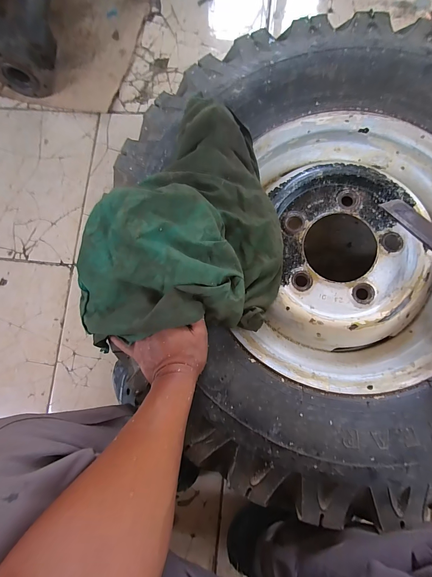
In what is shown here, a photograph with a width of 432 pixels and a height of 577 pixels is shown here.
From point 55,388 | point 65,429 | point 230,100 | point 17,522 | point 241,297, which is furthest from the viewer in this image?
point 55,388

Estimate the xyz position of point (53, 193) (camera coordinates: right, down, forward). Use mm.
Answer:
(-401, -235, 654)

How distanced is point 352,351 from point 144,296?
0.35 metres

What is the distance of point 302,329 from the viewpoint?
1.360 feet

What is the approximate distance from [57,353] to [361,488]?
0.62 metres

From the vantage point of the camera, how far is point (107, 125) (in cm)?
67.8

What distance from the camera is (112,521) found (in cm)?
16.6

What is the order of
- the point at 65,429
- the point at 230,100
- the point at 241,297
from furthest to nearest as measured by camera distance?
the point at 230,100 → the point at 241,297 → the point at 65,429

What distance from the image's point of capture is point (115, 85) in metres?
0.69

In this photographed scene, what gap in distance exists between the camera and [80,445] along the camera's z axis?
225 millimetres

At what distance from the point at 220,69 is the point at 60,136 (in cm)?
47.4

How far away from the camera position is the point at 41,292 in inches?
24.79

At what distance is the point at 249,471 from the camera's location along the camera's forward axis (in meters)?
0.36

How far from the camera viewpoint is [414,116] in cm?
42.0

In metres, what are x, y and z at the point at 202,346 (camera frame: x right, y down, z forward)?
(-0.018, 0.075, 0.345)

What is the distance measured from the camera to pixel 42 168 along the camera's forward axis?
670 millimetres

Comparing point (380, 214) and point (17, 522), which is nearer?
point (17, 522)

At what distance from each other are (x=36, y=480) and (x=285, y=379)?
30.5cm

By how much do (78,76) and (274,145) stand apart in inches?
24.43

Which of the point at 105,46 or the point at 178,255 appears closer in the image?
the point at 178,255

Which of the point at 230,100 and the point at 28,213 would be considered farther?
the point at 28,213

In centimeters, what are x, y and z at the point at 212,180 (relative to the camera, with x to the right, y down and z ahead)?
(-0.5, -15.9, 39.3)

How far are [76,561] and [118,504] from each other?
3.3cm
